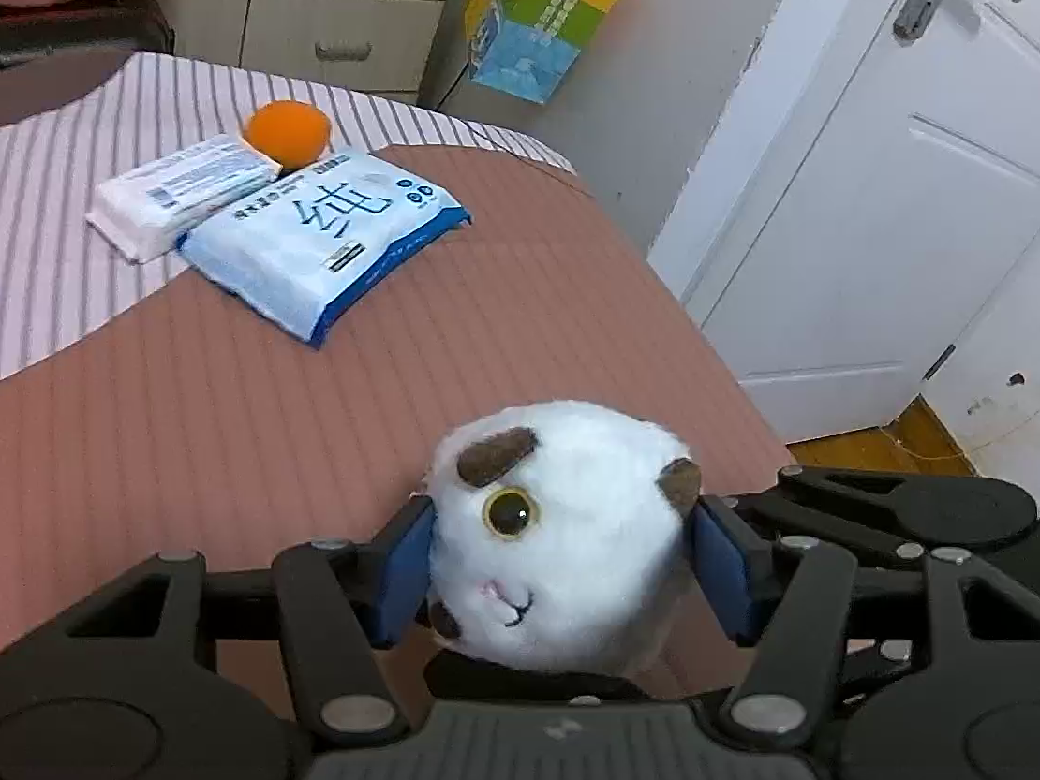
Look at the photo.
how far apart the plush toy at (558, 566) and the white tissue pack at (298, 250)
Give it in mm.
About 194 millimeters.
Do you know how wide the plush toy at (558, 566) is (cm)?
About 5.2 centimeters.
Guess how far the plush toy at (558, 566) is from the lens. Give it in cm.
About 13.6 centimeters.
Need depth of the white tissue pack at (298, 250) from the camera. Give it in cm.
About 27.4 centimeters.
